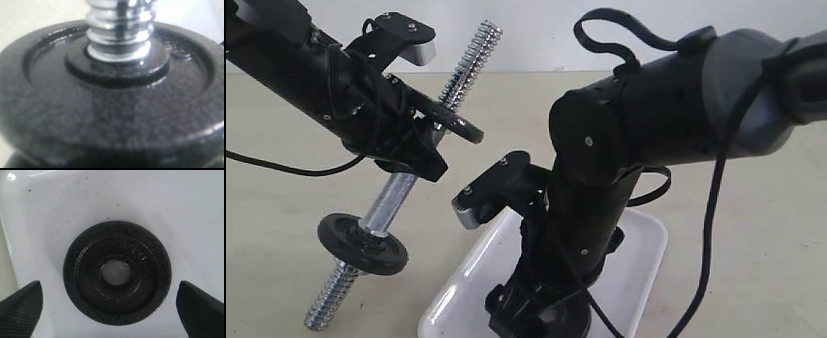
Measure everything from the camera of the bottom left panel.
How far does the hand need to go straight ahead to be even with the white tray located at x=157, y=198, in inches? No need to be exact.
~2 inches

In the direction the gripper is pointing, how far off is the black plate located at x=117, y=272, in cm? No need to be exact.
~3 centimetres

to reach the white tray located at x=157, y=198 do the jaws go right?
yes

